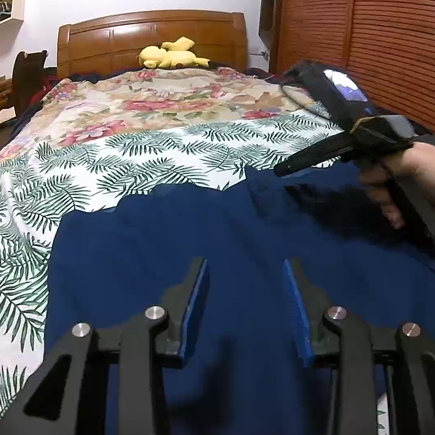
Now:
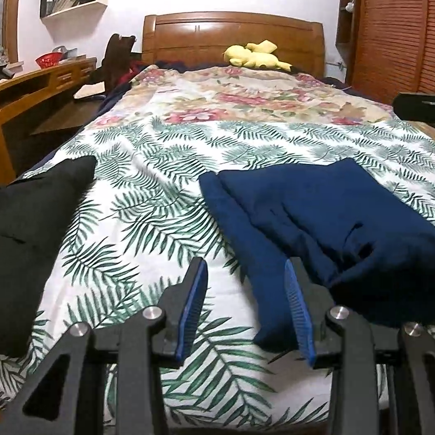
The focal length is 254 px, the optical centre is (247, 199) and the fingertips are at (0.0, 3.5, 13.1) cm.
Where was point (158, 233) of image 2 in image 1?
[8, 304]
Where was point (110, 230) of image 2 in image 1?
out of view
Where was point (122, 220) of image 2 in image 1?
out of view
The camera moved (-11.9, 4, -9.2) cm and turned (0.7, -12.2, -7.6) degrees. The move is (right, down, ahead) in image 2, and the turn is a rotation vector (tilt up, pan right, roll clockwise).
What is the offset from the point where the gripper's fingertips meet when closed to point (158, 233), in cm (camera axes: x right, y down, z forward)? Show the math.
Match in image 1: (8, 304)
Lens distortion: too large to triangulate
Estimated depth: about 30.4 cm
Right of the camera: about -11.2 cm
Down from the camera: about 4.3 cm
Offset = (right, down, depth) - fingertips = (-11.2, 4.3, 30.4) - (0.0, 3.5, 13.1) = (-11.2, 0.8, 17.3) cm
Would the fingertips close on that exact spot? no
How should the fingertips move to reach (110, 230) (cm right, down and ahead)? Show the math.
Match in image 1: out of view, so can't triangulate
Estimated depth: about 29.6 cm
Right of the camera: about -17.9 cm
Down from the camera: about 4.0 cm
Offset = (right, down, depth) - fingertips = (-17.9, 4.0, 29.6) - (0.0, 3.5, 13.1) = (-17.9, 0.5, 16.5) cm
Would the fingertips close on that exact spot? no
